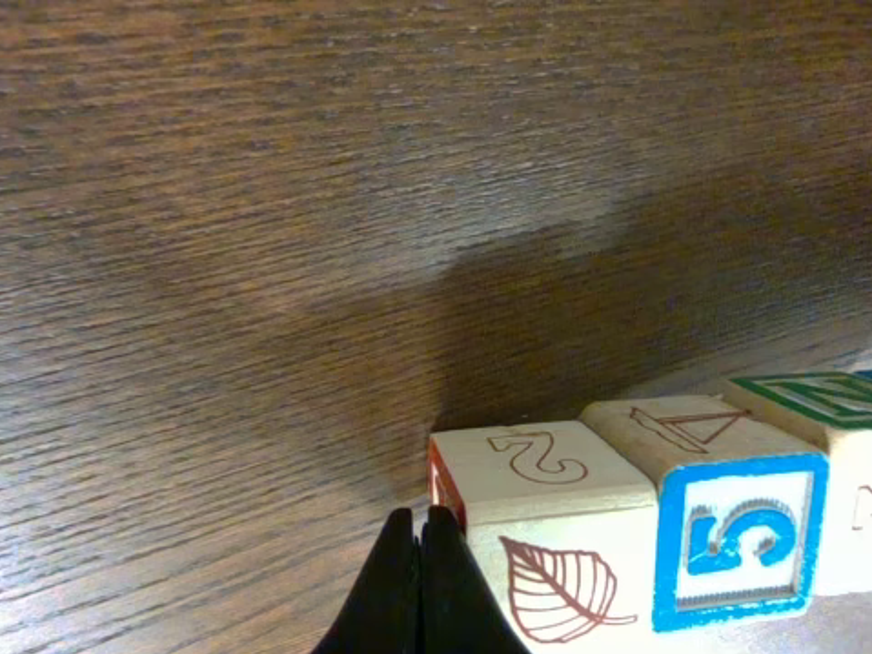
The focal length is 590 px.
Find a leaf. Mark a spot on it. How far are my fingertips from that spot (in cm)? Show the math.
Where the fingertips would meet: pixel (421, 538), depth ≈ 9.5 cm
Leaf: pixel (561, 582), depth ≈ 9.2 cm
Ahead = object depth − fingertip depth = 9.2 − 9.5 = -0.3 cm
Right of the fingertips ≈ 2.2 cm
Down from the fingertips ≈ 0.6 cm
Straight-line distance = √(ahead² + right² + down²) = √((-0.3)² + 2.2² + 0.6²) = 2.3 cm
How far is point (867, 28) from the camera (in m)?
0.11
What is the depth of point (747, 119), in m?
0.11
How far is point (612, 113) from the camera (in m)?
0.10
